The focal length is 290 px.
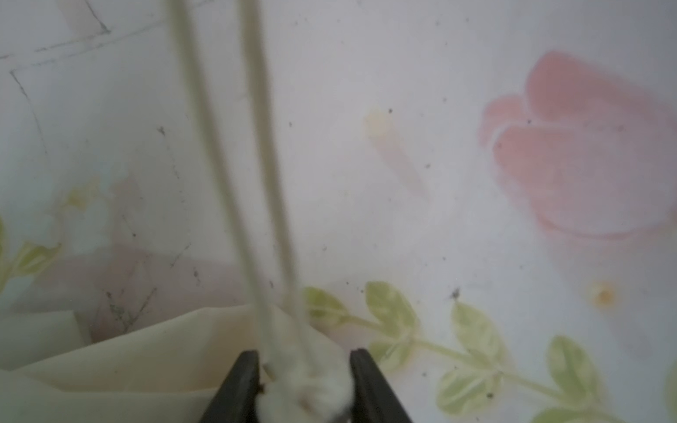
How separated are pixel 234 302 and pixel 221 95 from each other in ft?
0.276

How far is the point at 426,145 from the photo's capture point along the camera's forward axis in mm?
117

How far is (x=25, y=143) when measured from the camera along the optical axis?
0.126 m

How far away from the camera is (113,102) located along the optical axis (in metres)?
0.122

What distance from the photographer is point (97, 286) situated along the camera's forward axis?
0.422ft

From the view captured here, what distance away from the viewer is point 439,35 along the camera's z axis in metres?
0.114

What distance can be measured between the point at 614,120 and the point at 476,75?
4.8cm

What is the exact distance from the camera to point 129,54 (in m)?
0.120

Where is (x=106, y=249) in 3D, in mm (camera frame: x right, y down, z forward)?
(-110, 17, 127)

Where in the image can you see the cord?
(208, 127)

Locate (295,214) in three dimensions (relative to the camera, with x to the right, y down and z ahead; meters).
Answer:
(-0.019, 0.001, 0.121)

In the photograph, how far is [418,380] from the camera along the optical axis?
0.123 metres

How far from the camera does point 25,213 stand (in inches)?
5.05

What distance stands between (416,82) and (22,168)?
0.188m

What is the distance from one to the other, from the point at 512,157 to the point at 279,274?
0.326 ft
